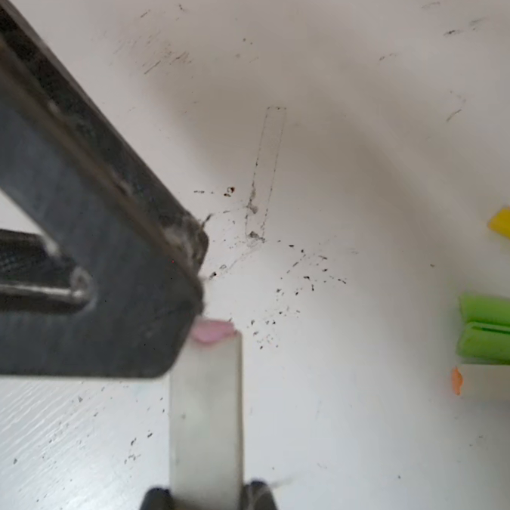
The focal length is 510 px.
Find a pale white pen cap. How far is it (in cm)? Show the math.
Location: (205, 428)
Edge pixels: (168, 436), (243, 436)
Size in pixels = 243 - 168 = 75 px
True size: about 1.3 cm
Distance = focal length * true size / size in pixels = 510 * 1.3 / 75 = 8.8 cm
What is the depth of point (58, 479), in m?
0.260
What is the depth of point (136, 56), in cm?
36.9
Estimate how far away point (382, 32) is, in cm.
32.2
